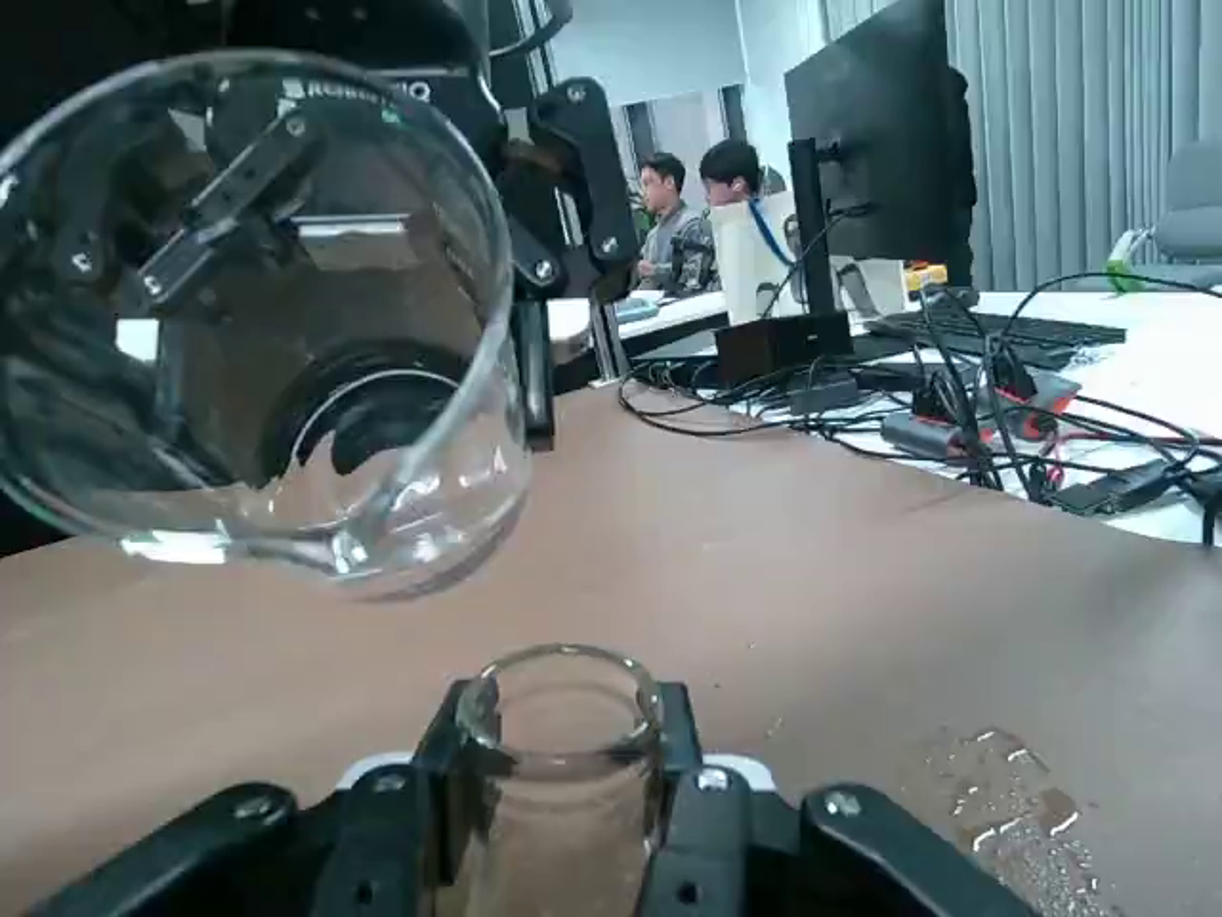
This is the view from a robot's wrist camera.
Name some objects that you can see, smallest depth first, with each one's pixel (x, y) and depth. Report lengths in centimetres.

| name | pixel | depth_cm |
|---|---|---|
| black keyboard | [1051, 344] | 88.2 |
| black power adapter | [841, 390] | 89.7 |
| black box | [758, 348] | 98.1 |
| black computer monitor | [879, 115] | 99.3 |

